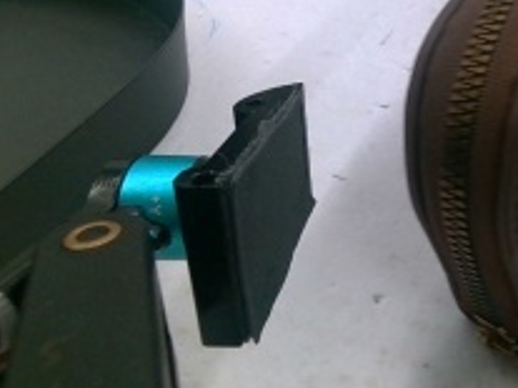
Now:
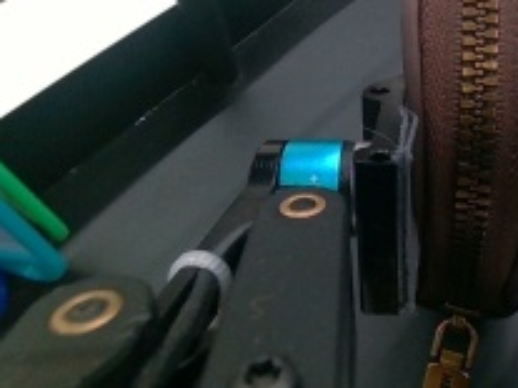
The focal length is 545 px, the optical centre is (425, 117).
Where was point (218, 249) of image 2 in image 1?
on the gripper
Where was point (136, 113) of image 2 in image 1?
out of view
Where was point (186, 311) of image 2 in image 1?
on the gripper
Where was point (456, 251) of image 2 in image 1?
moved
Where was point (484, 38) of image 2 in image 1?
moved
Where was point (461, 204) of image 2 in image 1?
moved
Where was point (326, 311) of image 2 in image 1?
on the gripper
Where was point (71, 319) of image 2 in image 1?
on the gripper
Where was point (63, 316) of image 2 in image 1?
on the gripper
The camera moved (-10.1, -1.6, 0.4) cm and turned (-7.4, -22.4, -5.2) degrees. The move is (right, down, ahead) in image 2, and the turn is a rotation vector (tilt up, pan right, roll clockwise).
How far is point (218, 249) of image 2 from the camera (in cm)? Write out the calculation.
Same point in image 1: it moves with the camera, so can't triangulate
Depth ~ 7.3 cm
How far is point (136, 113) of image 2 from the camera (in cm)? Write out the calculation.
Same point in image 1: out of view, so can't triangulate
Depth ~ 17.8 cm
